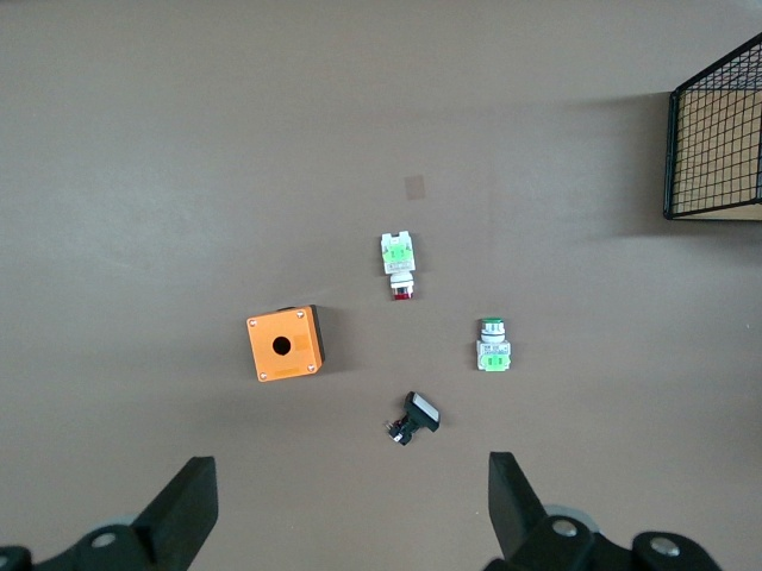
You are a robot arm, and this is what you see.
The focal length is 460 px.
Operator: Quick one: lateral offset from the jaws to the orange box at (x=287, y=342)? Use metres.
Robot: 0.104 to the left
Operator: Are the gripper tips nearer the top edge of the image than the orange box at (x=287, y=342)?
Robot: no
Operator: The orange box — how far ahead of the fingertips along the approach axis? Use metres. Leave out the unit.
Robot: 0.375
